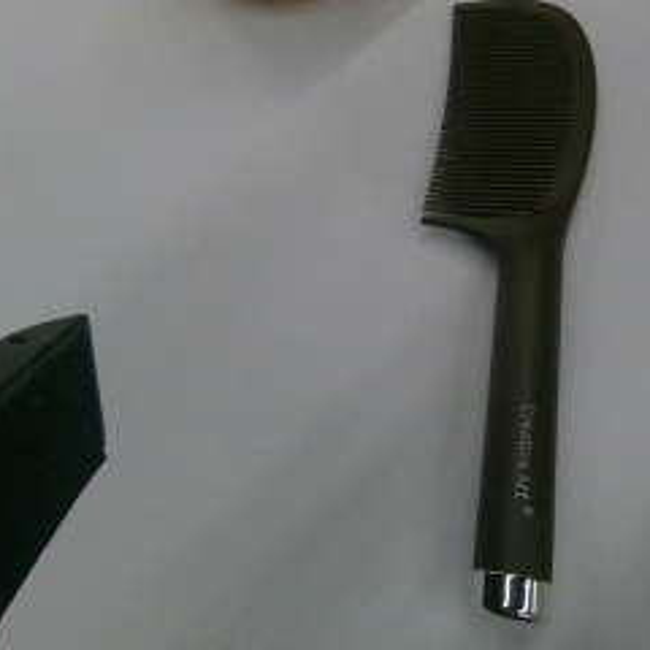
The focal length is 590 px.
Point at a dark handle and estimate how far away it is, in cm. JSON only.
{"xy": [515, 483], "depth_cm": 14.9}
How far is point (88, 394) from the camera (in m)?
0.088
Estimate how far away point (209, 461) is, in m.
0.181
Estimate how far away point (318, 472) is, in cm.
17.6
